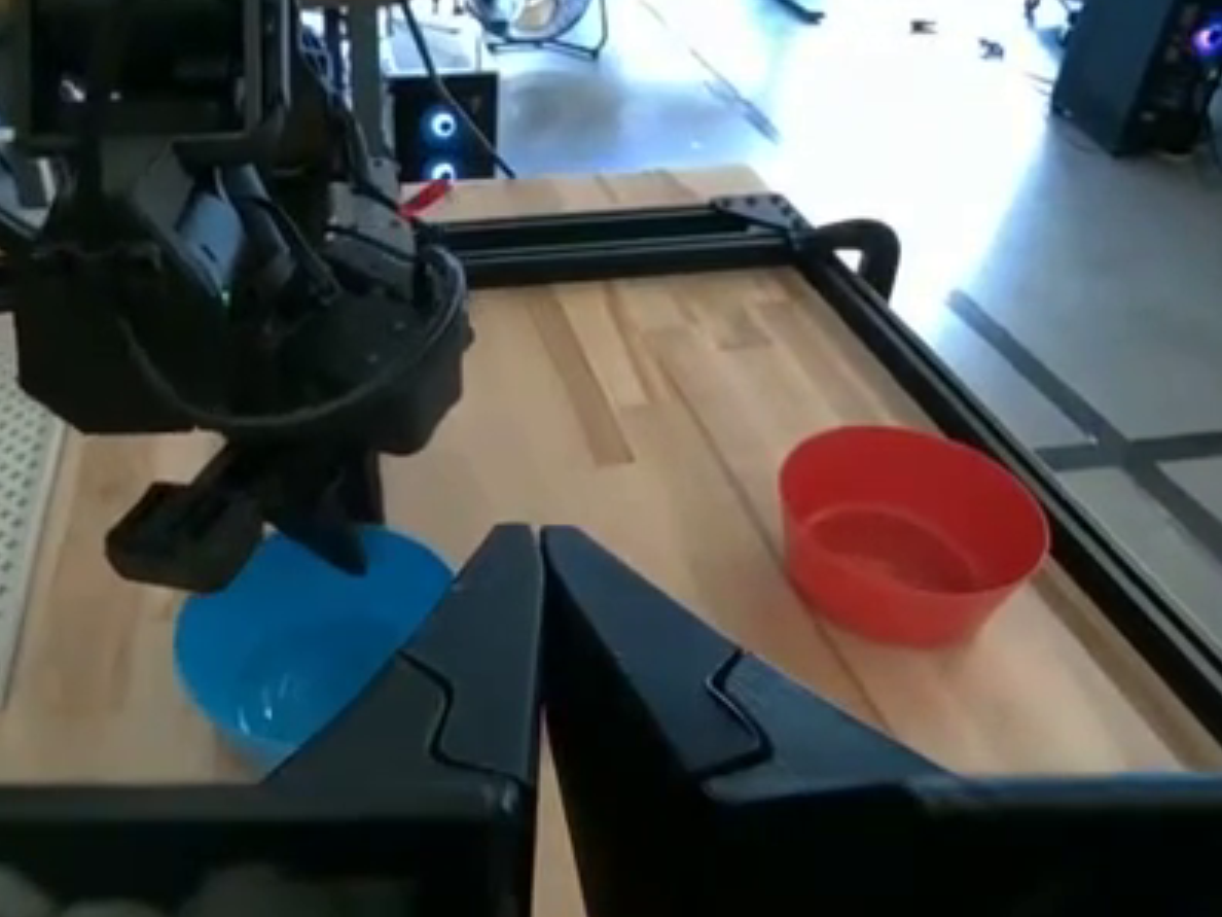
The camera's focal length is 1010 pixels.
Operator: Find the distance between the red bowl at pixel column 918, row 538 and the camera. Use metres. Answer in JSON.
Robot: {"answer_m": 0.510}
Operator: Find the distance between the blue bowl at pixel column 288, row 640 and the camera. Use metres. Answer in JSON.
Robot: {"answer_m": 0.440}
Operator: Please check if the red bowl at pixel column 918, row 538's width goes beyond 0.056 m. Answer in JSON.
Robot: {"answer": true}
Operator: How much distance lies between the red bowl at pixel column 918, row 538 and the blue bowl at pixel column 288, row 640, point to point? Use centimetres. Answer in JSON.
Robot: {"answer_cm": 31.8}
